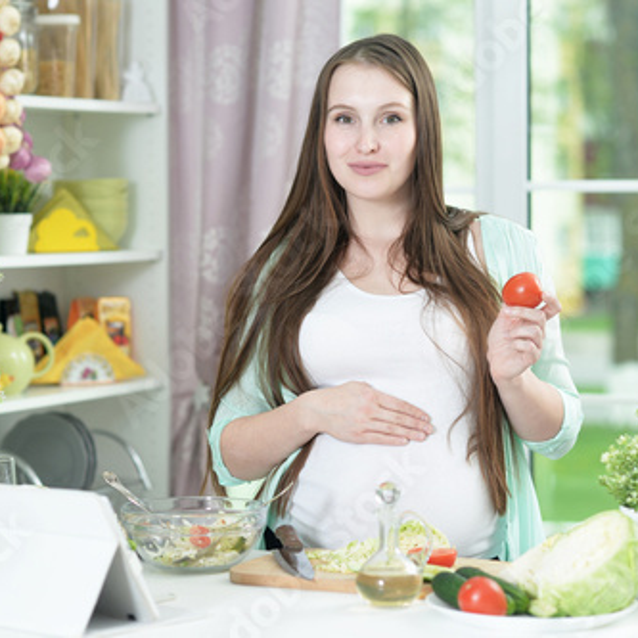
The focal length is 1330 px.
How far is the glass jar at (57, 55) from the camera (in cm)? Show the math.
Opposite edges: (58, 13), (53, 96)
Real span ≈ 21.1 cm
Span in pixels = √((58 - 53)² + (96 - 13)²) = 83 px
Depth = focal length · real span / span in pixels = 1330 · 21.1 / 83 = 338.1 cm
